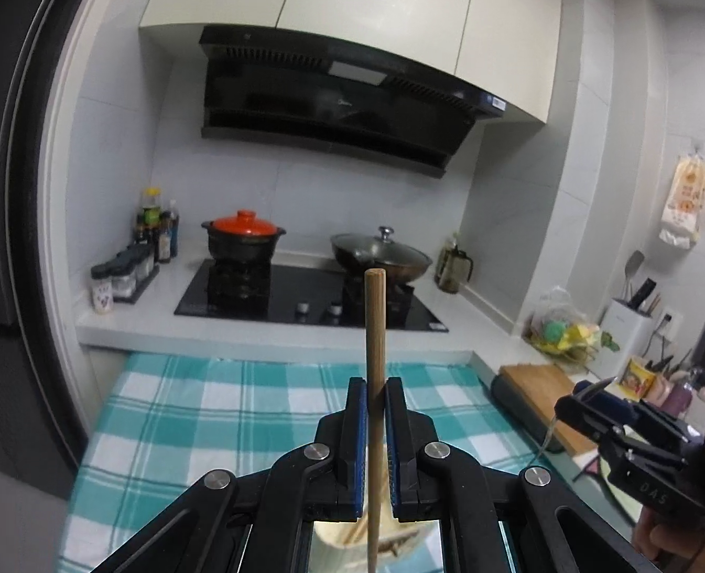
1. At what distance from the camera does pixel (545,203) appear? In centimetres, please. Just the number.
85.6
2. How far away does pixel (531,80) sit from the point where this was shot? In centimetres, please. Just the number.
76.7
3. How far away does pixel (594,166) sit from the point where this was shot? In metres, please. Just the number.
0.798
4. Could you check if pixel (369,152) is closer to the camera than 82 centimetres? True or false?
False
